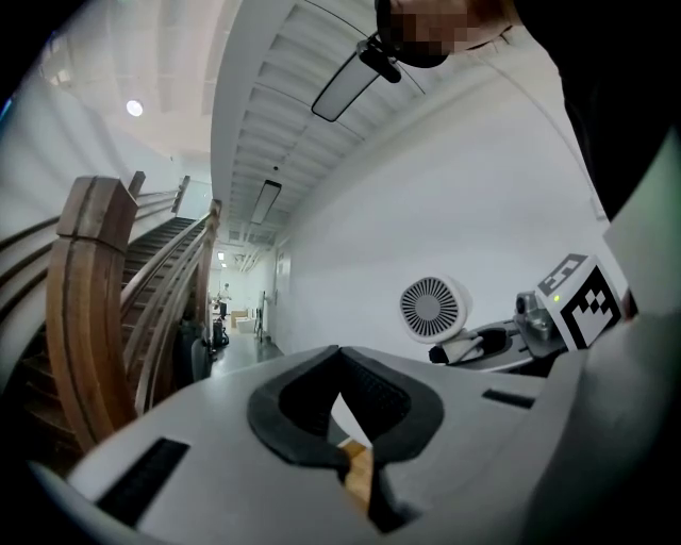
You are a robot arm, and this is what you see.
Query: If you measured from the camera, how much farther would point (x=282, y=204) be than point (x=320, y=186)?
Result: approximately 0.81 meters
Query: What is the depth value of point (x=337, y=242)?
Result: approximately 1.64 meters
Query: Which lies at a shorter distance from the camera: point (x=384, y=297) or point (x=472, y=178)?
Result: point (x=472, y=178)
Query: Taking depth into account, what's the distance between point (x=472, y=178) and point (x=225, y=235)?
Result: approximately 4.67 meters
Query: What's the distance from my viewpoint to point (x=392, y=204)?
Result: approximately 1.11 meters
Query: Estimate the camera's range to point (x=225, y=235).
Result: approximately 3.54 meters
